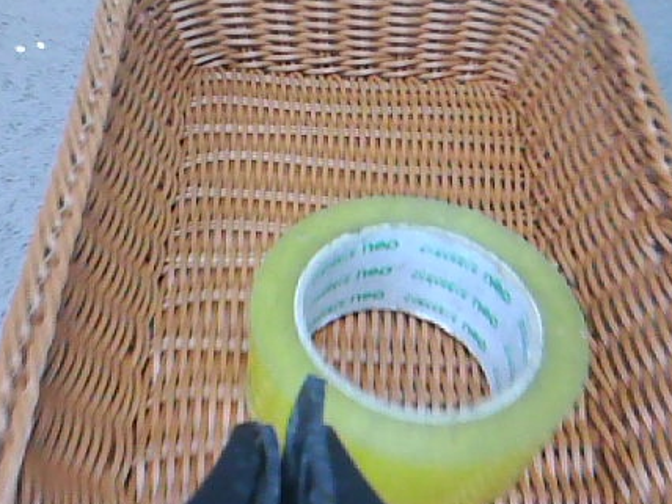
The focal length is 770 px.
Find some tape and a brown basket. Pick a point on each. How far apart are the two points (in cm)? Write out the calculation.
Tape: pixel (427, 259), depth: about 28.2 cm
Brown basket: pixel (256, 94), depth: about 40.0 cm
Gap across the image: about 11.5 cm
Depth gap = 40.0 - 28.2 = 11.8 cm
Distance = sqrt(gap across the image^2 + depth gap^2) = sqrt(11.5^2 + 11.8^2) = 16.5 cm
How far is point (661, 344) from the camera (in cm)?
27.9
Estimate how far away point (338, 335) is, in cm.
31.1
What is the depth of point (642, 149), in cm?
31.7
